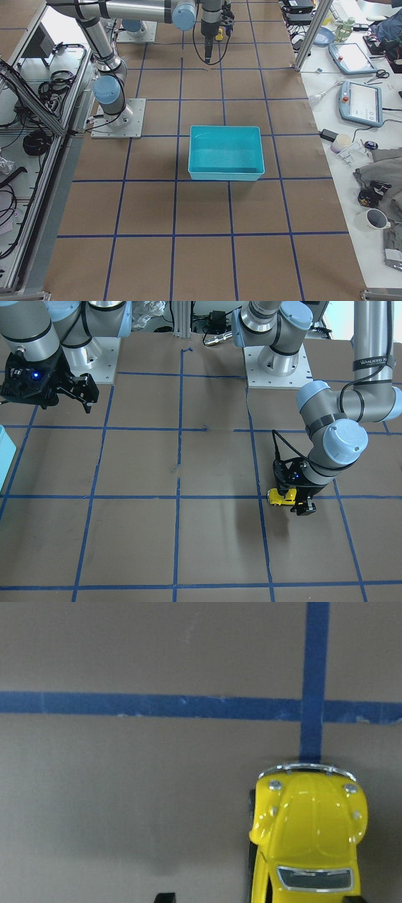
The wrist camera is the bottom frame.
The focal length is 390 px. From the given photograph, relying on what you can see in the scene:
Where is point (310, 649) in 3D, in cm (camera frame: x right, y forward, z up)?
(4.8, 17.1, 4.5)

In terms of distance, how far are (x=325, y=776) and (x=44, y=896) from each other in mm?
145

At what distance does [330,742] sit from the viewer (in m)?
0.174

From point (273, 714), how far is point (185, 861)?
8.1cm

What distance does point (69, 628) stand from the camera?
0.179 metres

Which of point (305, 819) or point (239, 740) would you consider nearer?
point (305, 819)

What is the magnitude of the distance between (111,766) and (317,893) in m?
0.105

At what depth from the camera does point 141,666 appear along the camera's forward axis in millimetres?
178

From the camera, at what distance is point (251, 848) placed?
179 mm

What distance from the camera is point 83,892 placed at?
0.624 ft

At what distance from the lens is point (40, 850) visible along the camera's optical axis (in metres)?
0.190

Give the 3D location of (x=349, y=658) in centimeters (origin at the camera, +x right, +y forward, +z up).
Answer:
(6.5, 16.9, 4.1)

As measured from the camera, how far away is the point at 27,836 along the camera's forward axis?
0.190 m

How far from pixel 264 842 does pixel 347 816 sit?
0.112 feet

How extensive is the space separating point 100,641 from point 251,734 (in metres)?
0.079

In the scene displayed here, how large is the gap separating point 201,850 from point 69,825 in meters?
0.064

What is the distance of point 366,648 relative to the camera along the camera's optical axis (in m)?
0.169

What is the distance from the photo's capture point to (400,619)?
0.545 ft

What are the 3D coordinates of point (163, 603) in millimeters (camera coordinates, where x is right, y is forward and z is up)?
(-16, 174, 65)

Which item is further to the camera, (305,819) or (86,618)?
(86,618)
